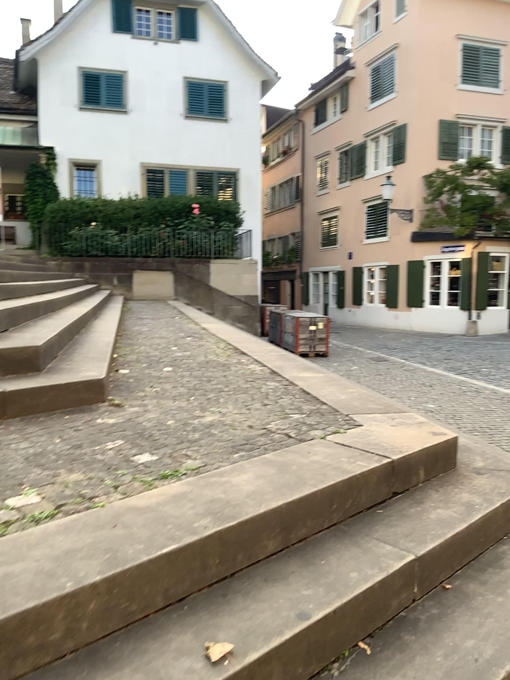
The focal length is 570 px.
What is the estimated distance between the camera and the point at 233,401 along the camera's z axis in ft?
9.76

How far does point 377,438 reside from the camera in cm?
234

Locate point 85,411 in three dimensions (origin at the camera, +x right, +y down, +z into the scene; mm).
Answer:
(-806, 378, 2715)

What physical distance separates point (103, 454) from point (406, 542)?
112 cm

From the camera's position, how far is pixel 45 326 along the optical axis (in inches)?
133

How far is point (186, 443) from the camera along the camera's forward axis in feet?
7.53

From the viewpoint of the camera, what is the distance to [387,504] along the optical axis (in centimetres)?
206

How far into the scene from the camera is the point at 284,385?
11.1 ft

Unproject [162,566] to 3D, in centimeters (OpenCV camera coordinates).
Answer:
(-23, 58, 141)

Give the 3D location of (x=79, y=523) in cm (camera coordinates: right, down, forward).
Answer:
(-46, 50, 150)

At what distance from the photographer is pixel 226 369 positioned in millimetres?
3881

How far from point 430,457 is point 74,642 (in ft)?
5.03

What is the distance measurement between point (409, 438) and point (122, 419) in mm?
1272

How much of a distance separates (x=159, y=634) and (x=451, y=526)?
3.38ft

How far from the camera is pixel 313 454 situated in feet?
6.95

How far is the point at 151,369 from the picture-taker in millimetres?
3807

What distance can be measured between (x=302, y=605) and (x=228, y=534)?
275 mm

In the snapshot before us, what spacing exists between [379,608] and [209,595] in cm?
49
